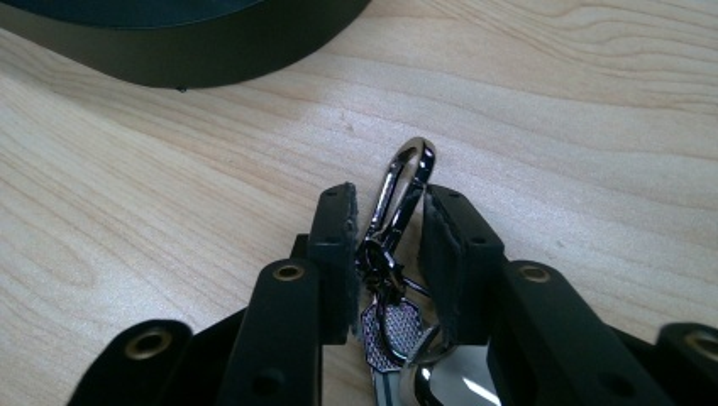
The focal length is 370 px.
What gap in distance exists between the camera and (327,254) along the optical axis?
0.072 metres

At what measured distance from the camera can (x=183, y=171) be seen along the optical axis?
0.119 m

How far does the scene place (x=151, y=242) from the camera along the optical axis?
0.373 feet

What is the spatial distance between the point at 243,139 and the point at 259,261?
41 millimetres

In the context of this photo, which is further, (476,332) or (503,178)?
(503,178)

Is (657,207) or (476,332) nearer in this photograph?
(476,332)

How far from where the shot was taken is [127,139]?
122 millimetres

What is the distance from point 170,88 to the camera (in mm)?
125

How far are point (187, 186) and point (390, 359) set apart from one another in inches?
3.23

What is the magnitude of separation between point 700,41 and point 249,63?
5.98 inches

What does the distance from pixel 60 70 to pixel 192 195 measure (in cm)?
7.1

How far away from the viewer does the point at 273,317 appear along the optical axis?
58mm

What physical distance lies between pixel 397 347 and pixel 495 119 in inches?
3.12

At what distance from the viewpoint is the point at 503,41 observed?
127mm

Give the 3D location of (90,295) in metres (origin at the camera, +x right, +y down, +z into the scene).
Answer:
(-0.081, 0.028, 0.110)

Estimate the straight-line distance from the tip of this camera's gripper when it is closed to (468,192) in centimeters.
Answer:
2.7

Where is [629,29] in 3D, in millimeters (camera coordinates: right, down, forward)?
(94, -60, 127)

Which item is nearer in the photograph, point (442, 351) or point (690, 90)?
point (442, 351)

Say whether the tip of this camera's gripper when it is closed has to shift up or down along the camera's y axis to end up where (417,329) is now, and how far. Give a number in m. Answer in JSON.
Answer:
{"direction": "down", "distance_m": 0.022}

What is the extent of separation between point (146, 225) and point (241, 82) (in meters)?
0.056

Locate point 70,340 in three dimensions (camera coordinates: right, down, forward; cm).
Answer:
(-8.5, 4.1, 10.7)

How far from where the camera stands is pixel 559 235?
4.35 inches

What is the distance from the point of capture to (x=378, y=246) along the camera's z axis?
90 millimetres

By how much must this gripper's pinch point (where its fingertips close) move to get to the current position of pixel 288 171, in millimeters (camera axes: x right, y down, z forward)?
(-31, -16, 6)

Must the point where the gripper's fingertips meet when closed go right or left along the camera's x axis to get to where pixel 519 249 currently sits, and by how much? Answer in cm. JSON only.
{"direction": "right", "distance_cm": 3.9}
